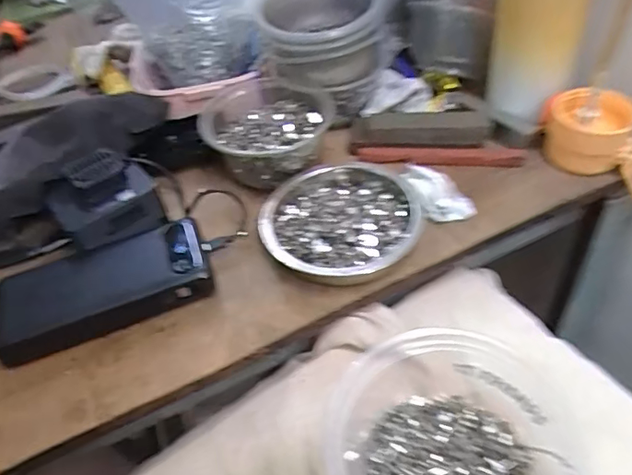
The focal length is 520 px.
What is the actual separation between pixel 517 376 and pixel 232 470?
201 mm

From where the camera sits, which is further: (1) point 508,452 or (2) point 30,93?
(2) point 30,93

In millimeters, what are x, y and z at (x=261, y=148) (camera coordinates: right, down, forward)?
(-46, -75, 438)

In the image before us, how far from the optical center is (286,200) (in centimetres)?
44.5

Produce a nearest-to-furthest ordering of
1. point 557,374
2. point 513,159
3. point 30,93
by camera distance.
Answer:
point 557,374 < point 513,159 < point 30,93

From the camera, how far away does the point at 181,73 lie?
0.553m

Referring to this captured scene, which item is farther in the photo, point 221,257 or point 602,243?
point 602,243

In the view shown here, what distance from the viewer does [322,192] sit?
0.452 m

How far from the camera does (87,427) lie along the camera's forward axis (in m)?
0.341

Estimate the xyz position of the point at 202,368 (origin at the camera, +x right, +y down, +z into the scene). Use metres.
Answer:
(-0.077, 0.089, 0.361)

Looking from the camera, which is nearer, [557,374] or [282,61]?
[557,374]

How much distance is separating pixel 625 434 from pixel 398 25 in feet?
1.430

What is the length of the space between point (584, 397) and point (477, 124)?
24.2 cm

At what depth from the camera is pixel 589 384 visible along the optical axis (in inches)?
14.07

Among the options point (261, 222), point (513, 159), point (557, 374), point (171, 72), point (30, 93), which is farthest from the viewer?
point (30, 93)

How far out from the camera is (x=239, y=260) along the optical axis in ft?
1.393

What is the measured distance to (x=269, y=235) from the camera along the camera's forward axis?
0.405m

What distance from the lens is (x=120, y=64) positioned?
2.146 ft

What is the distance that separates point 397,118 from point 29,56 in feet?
1.919

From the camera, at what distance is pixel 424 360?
0.370 metres

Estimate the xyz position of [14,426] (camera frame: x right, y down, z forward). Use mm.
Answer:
(-192, 120, 342)

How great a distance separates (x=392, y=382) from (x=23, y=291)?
0.279m

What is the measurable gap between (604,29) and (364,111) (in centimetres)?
21.5
